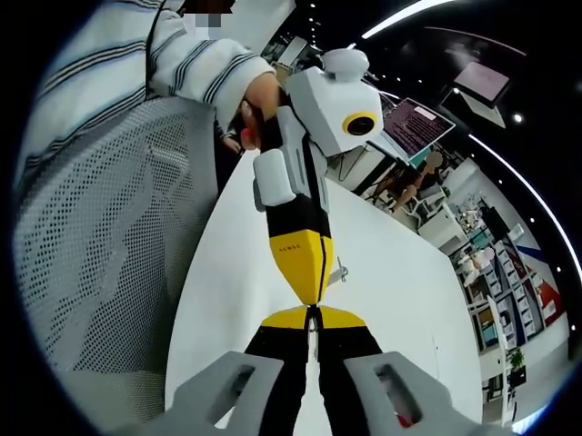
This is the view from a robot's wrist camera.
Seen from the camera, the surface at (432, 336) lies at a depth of 14.4 inches.
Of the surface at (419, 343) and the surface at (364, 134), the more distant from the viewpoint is the surface at (419, 343).
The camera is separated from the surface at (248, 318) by 8.0 inches.
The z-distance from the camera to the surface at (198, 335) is 6.2 inches.
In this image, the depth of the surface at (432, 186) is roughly 85.3 inches.
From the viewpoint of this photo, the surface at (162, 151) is 6.2 inches away.
